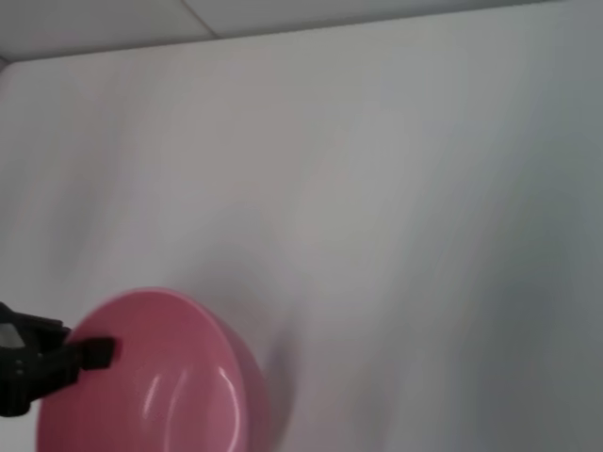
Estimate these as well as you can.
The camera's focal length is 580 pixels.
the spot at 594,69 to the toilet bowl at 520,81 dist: no toilet bowl in this image
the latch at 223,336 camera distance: can't see any latch
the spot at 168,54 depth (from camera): 55 centimeters
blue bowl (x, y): not found
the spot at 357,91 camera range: 44 centimeters
